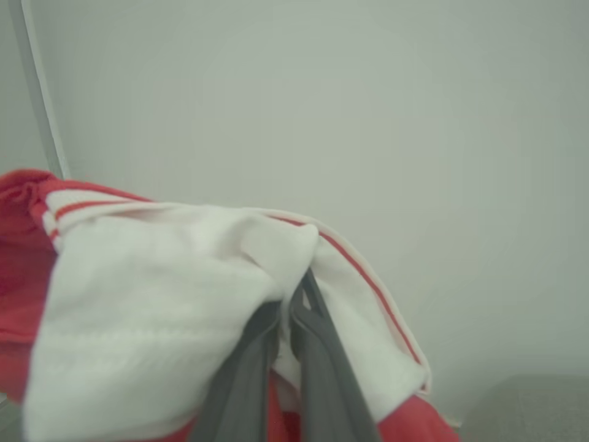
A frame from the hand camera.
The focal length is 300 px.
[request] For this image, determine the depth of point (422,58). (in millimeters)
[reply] 449 mm.
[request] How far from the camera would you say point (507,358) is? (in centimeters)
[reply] 53.0 cm.
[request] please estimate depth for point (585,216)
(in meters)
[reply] 0.431 m.
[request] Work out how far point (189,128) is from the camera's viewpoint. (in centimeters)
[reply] 62.3 cm.
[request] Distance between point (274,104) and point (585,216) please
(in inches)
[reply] 19.8 in.
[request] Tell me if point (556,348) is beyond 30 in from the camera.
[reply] Nope.
